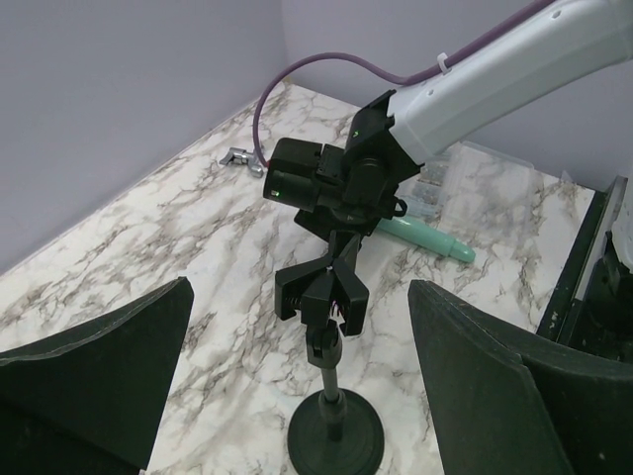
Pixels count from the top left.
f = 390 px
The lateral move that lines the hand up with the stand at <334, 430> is 1 inch right.
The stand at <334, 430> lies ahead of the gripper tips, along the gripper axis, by 1 inch.
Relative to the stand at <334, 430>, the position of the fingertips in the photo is higher.
